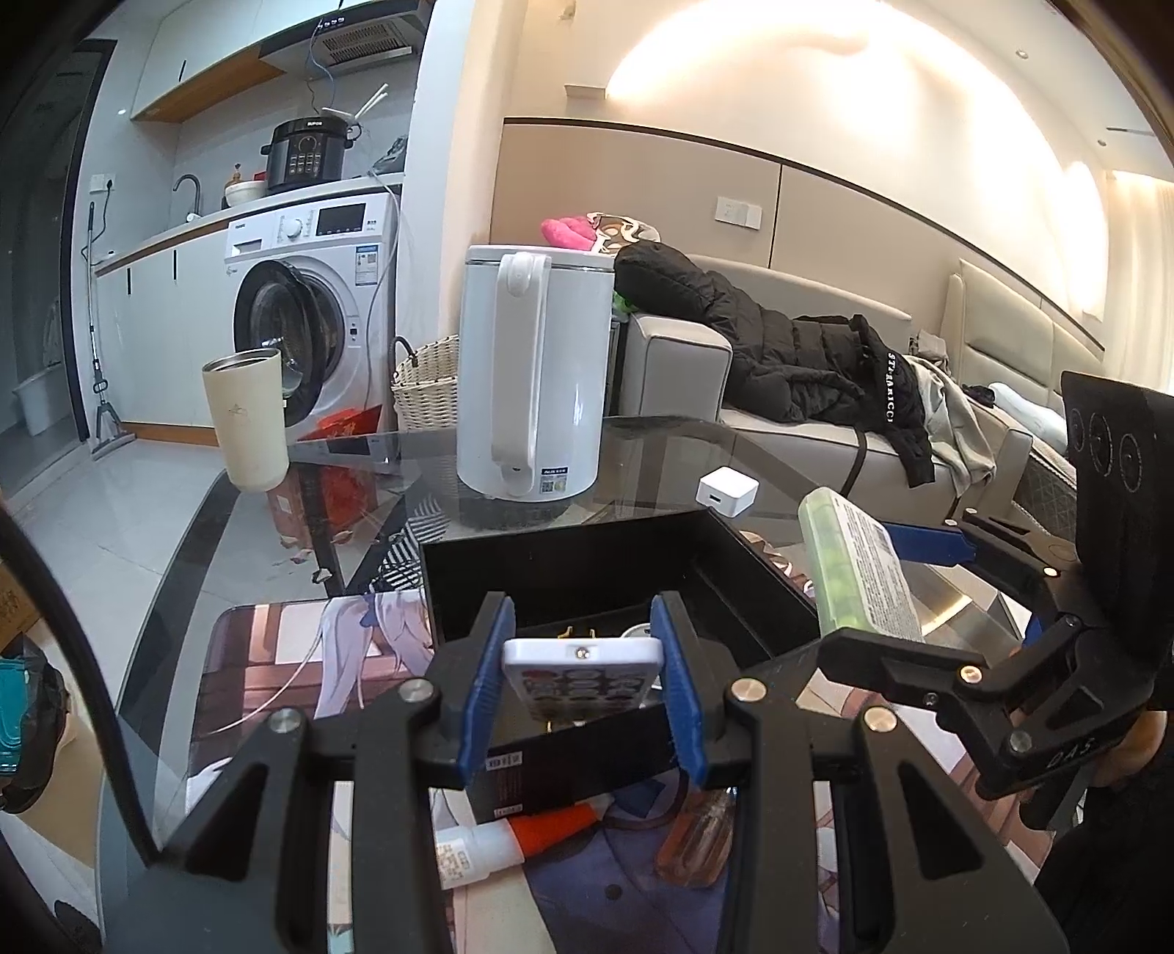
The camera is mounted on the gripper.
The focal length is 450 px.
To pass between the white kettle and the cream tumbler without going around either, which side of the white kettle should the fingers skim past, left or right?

left

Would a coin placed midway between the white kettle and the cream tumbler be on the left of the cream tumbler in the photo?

no

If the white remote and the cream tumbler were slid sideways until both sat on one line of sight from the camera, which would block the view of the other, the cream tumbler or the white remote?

the white remote

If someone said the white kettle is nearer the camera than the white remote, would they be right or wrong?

wrong

